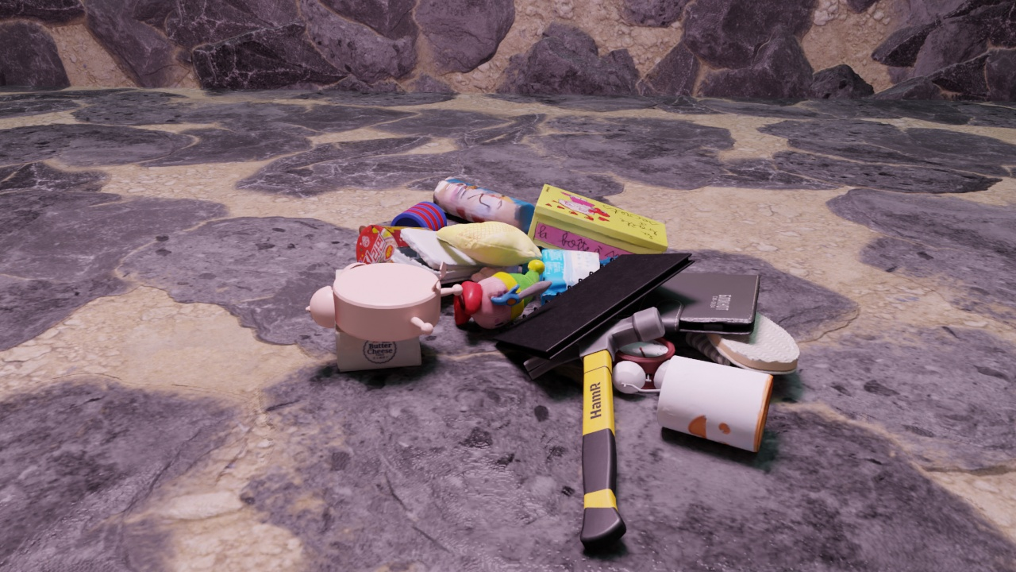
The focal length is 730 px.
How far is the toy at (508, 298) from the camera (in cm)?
100.0
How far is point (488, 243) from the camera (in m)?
1.078
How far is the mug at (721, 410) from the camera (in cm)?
78.2
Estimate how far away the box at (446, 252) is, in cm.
113.3
